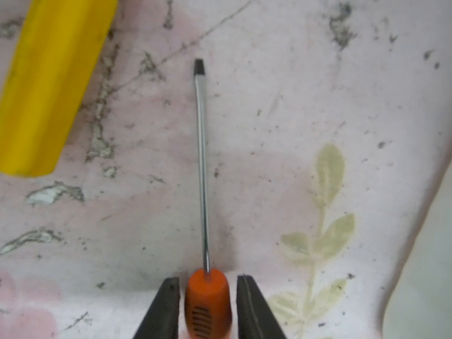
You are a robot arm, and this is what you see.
- Which would be closer to the fingertips, the screwdriver at 206,301 or the plain yellow handle at 75,0? Use a full sentence.
- In the comparison of the screwdriver at 206,301 and the plain yellow handle at 75,0, the gripper's nearest is the screwdriver.
